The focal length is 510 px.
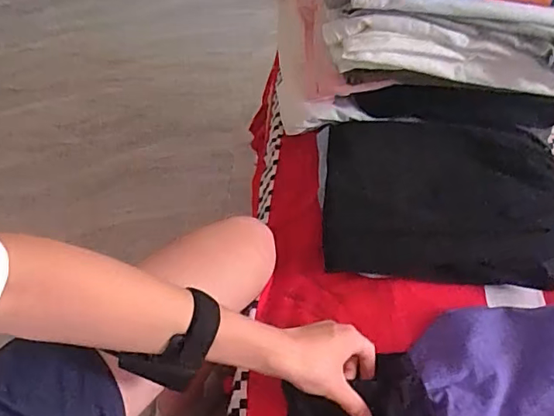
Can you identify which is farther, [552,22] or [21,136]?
[21,136]

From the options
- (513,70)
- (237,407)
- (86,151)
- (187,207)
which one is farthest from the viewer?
(86,151)

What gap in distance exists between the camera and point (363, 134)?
0.732 metres

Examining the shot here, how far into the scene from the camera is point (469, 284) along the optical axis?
627 millimetres

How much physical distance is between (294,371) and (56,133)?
53.41 inches

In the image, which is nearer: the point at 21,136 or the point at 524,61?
the point at 524,61

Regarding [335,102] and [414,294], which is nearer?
[414,294]

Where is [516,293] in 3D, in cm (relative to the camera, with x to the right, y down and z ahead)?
(29.2, 10.4, 62.4)

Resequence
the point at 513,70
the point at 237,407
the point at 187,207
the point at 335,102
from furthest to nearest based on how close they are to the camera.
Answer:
the point at 187,207 → the point at 335,102 → the point at 513,70 → the point at 237,407

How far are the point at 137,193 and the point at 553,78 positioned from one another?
1063mm

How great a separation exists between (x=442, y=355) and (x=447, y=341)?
0.018m

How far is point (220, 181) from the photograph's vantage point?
1362mm

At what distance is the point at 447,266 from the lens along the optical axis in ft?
2.044

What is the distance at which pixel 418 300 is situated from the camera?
635 millimetres

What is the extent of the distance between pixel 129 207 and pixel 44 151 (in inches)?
14.89

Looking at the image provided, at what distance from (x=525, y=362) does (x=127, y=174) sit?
117.7 centimetres

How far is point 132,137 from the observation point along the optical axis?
1.541 metres

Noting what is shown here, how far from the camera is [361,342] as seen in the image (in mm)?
524

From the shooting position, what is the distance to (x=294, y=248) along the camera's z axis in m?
0.681

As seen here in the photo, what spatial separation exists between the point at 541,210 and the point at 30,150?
1.434 metres

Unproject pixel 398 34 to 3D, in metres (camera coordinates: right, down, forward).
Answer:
(0.155, -0.221, 0.653)

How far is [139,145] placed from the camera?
150.6cm

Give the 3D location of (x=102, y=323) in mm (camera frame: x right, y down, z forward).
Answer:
(-132, 87, 388)
